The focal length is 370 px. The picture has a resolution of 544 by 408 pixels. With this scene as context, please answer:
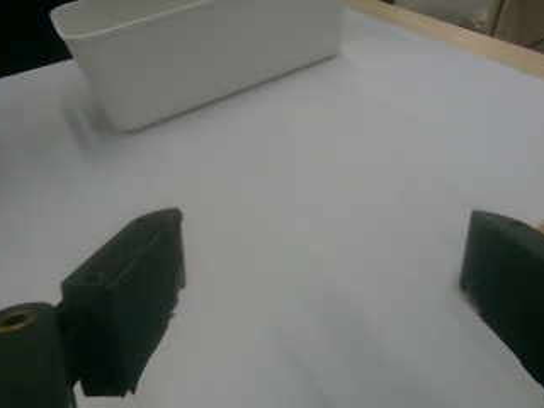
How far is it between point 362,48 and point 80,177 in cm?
32.8

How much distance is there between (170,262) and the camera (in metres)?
0.087

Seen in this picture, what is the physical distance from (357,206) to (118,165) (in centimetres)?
20.3

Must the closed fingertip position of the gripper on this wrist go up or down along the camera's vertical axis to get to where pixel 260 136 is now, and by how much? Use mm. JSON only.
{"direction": "up", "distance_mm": 66}

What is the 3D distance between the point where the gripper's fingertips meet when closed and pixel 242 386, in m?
0.116

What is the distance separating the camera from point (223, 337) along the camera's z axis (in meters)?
0.205

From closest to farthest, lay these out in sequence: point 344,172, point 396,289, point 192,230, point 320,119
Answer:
point 396,289 < point 192,230 < point 344,172 < point 320,119

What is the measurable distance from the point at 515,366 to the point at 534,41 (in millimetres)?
2201

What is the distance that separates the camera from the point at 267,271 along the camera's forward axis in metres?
0.230

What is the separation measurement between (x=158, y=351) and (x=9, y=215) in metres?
0.180

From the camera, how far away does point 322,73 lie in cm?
39.2

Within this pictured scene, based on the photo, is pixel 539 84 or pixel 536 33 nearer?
pixel 539 84

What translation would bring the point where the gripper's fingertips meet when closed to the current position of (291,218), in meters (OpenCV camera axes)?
(0.000, 0.004, 0.146)

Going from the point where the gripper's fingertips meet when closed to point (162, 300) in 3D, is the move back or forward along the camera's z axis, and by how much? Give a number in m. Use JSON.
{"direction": "back", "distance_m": 0.029}

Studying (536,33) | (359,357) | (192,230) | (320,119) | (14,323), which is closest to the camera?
(14,323)

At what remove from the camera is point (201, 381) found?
18.9cm

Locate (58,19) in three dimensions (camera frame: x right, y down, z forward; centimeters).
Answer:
(-19.5, -16.9, 34.5)

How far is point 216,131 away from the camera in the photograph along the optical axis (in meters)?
0.338

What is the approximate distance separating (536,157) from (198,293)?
26.8 cm

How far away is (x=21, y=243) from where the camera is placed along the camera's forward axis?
26.8 cm

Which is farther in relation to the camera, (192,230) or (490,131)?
(490,131)

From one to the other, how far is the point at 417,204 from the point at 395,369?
0.383ft

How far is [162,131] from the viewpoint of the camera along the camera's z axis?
1.136 ft

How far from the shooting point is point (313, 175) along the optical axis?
286mm

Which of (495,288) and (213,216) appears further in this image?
(213,216)

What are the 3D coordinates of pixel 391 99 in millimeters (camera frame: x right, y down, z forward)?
(114, -100, 346)

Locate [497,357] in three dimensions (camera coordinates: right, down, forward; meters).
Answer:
(0.113, 0.077, 0.179)
